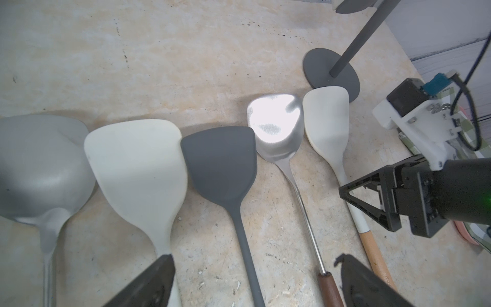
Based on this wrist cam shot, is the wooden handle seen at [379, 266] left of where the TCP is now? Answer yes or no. No.
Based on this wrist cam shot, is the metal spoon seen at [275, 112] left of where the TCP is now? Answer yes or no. No.
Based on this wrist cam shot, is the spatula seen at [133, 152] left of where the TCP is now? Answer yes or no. Yes.
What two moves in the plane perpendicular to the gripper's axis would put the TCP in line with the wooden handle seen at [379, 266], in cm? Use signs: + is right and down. (18.4, 14.8)
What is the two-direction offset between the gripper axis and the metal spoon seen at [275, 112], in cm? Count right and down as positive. (3.5, -3.6)
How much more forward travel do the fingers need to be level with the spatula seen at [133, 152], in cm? 10.2
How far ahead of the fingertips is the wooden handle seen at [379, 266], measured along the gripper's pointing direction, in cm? 9.4
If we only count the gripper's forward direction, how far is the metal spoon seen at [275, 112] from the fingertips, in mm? 192
